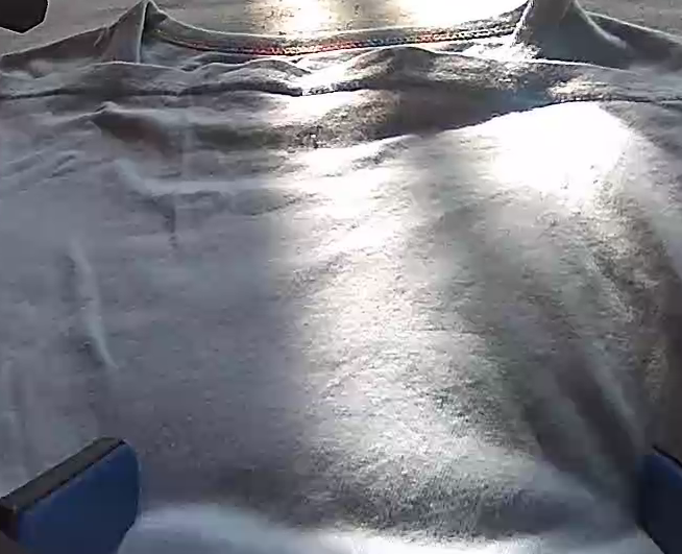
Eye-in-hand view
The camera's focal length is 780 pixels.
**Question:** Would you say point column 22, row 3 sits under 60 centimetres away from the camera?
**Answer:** yes

